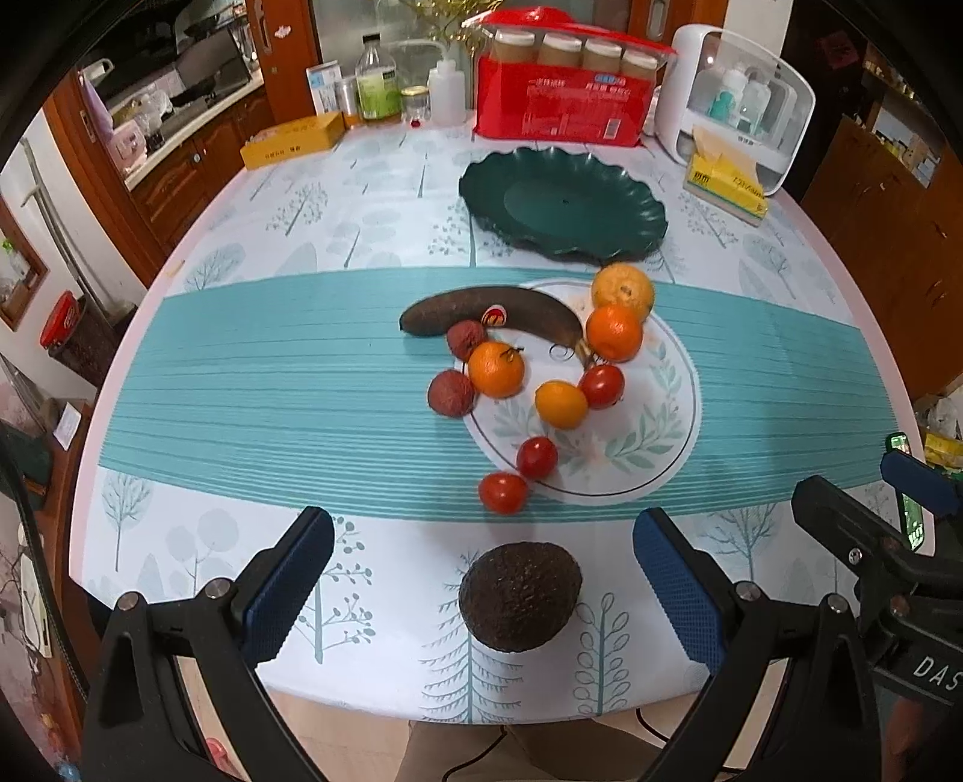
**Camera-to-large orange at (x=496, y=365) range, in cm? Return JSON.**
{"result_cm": 24.2}

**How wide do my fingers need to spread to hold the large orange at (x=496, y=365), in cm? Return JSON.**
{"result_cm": 3.9}

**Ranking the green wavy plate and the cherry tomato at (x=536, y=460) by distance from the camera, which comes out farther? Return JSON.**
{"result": "green wavy plate"}

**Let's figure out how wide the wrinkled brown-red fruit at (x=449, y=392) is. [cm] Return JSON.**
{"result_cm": 3.2}

